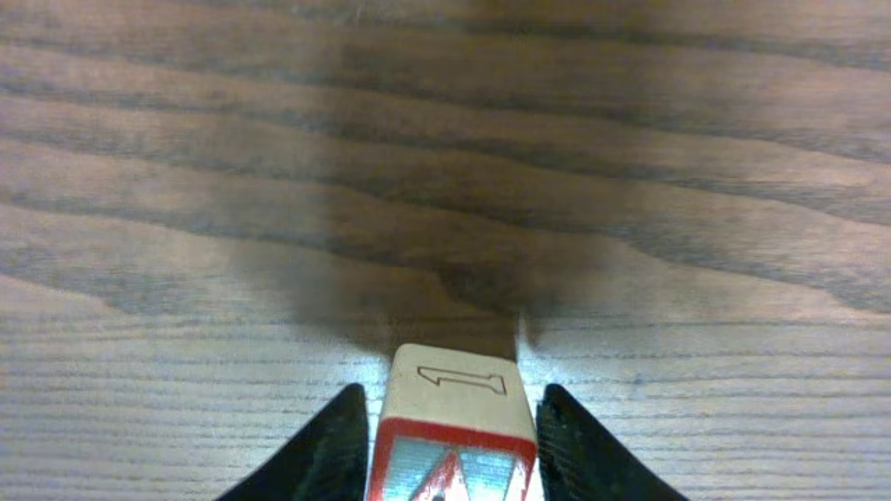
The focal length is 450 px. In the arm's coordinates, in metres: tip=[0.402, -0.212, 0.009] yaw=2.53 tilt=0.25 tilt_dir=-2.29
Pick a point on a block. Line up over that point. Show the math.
Block: pixel (455, 429)
Where the gripper would land: (444, 410)
Error right in the image ≈ 0.002 m
Error up in the image ≈ 0.005 m, ignoring height (the point only appears below the landing spot because of the viewpoint)
Image right, in the arm's axes = (cos(yaw), sin(yaw)) = (cos(2.53), sin(2.53)) = (-0.819, 0.574)
Image up, in the arm's axes = (-sin(yaw), cos(yaw)) = (-0.574, -0.819)
Move = error right × image right + error up × image up = 0.002 × (-0.819, 0.574) + 0.005 × (-0.574, -0.819) = (-0.005, -0.003) m
Goal = tip + move = (0.402, -0.212) + (-0.005, -0.003) = (0.397, -0.215) m
Length of the move = √((-0.005)² + (-0.003)²) = 0.006 m
Already lined up (within 0.02 m)? 0.006 < 0.02, so yes
